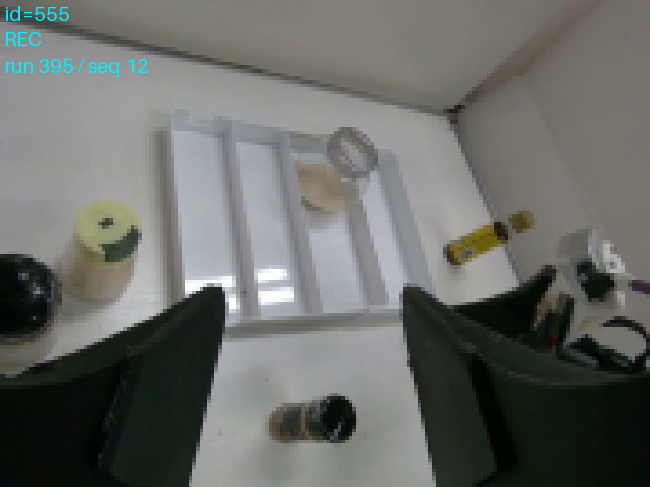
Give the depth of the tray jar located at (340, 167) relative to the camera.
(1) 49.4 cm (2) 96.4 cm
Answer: 1
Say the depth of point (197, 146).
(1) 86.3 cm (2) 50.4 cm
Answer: 2
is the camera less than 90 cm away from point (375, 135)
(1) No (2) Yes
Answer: 2
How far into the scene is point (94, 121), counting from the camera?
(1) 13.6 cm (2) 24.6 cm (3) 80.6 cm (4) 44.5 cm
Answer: 4
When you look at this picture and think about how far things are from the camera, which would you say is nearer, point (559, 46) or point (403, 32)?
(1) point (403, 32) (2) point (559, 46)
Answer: 1
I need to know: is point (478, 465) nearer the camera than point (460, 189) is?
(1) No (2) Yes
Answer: 2
